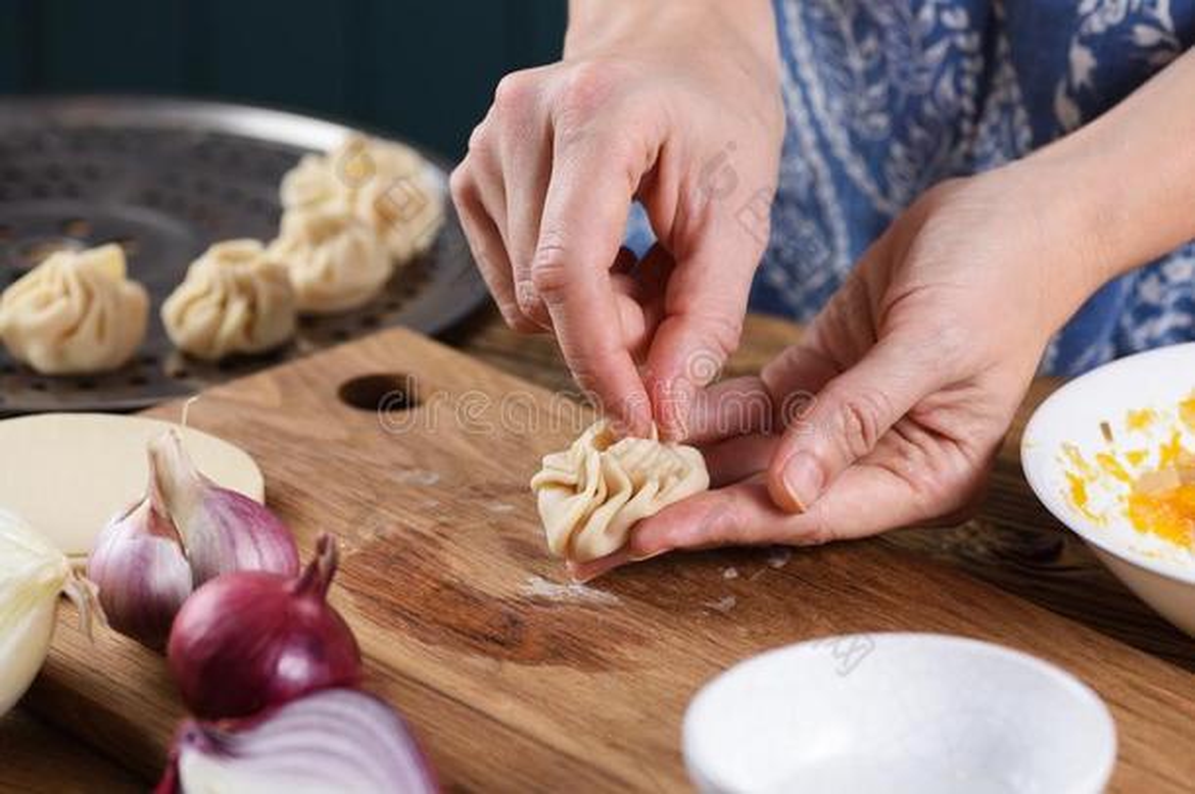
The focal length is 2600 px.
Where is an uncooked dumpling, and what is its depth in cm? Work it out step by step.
Pixel: (610, 489)
Edge pixels: (541, 518), (700, 453)
Size in the image = √((700 − 541)² + (518 − 453)²) = 172 px
Physical size ≈ 5.0 cm
Depth = focal length × physical size ÷ size in the image = 2600 × 5.0 ÷ 172 = 75.6 cm
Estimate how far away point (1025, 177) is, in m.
0.770
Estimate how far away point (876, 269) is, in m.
0.808
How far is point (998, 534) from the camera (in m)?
0.797
